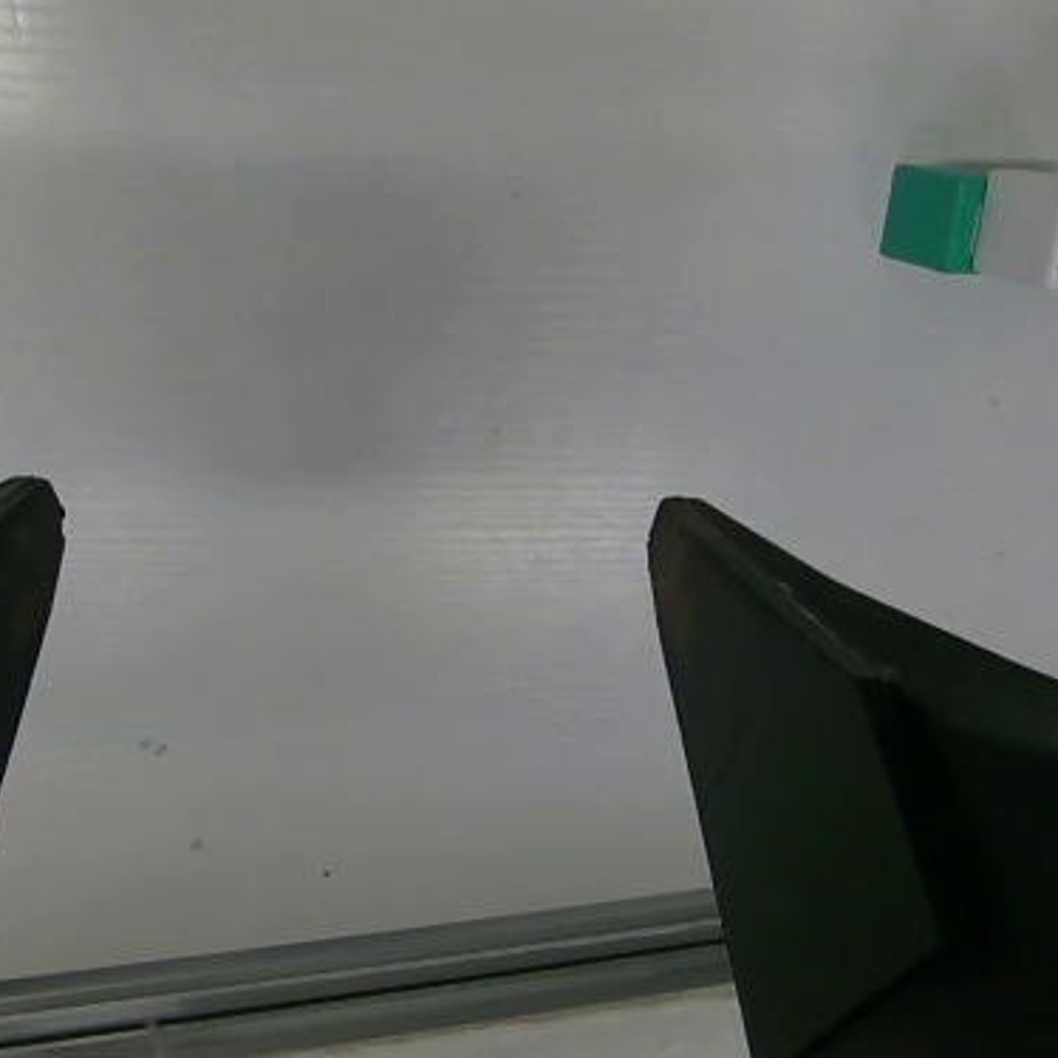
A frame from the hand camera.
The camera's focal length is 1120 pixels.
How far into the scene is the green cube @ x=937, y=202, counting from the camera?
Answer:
0.334 m.
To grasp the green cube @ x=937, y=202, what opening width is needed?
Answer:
0.027 m.
